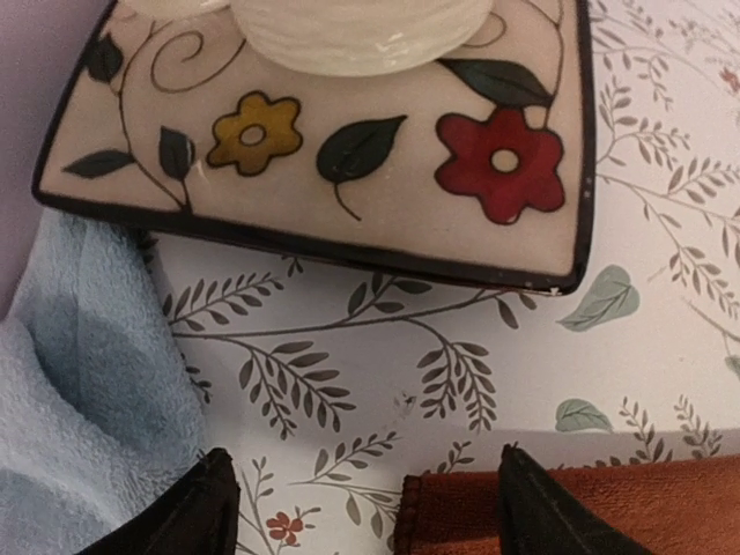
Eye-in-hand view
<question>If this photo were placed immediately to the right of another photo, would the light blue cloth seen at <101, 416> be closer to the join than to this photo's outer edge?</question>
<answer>yes</answer>
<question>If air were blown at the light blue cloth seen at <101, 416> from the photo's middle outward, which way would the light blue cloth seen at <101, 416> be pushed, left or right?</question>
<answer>left</answer>
